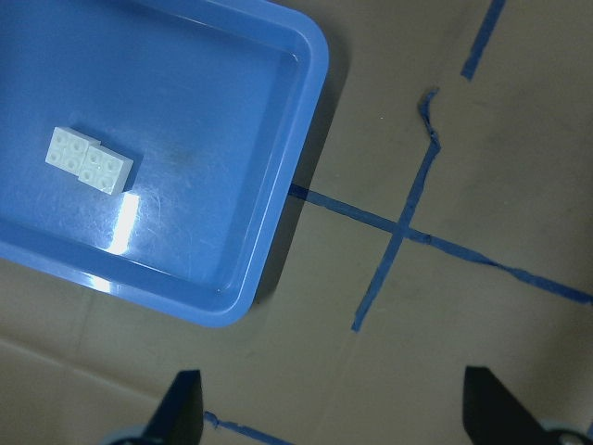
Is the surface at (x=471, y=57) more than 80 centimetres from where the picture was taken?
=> nope
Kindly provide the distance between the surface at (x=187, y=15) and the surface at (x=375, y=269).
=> approximately 26.5 centimetres
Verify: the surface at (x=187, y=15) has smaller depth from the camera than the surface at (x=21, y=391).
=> yep
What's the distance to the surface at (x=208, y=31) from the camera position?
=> approximately 35.7 centimetres
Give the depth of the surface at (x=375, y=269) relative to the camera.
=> approximately 38.3 centimetres
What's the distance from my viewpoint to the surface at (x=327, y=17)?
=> approximately 35.0 centimetres
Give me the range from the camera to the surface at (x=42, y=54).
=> approximately 37.2 centimetres
